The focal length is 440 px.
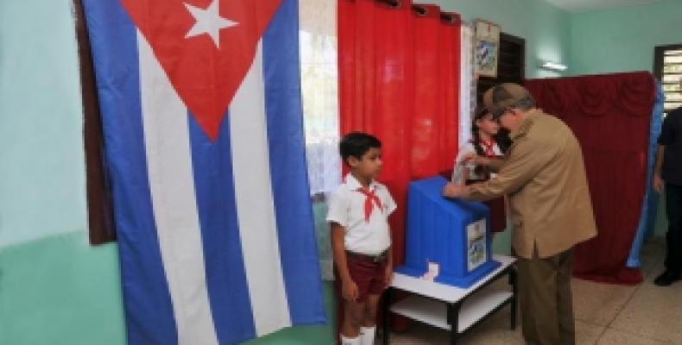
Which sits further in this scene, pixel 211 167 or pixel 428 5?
pixel 428 5

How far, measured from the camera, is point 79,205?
4.58 ft

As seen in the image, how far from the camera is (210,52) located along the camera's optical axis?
159 cm

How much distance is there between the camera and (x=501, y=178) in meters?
2.07

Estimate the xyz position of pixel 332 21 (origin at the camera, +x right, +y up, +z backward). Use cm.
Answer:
(-4, 71, -206)

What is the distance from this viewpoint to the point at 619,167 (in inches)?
133

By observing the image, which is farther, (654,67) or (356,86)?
(654,67)

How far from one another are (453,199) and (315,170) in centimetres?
78

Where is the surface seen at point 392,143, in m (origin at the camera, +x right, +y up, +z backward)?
(0.28, 0.16, -2.42)

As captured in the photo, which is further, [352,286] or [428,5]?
[428,5]

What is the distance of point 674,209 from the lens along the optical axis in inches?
133

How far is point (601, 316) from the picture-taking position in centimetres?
280

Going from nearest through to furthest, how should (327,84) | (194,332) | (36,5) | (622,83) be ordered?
(36,5)
(194,332)
(327,84)
(622,83)

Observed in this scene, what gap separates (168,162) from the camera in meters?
1.53

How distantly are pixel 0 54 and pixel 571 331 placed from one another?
2.62 meters

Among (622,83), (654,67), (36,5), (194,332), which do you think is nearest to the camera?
(36,5)

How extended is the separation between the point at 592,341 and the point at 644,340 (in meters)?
0.30

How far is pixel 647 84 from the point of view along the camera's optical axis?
10.5 feet

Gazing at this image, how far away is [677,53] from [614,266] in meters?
2.73

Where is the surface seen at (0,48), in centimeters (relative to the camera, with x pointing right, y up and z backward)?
(-94, 34, -121)

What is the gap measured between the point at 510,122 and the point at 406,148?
1.93 feet

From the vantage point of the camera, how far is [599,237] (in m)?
3.48

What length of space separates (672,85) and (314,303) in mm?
4781
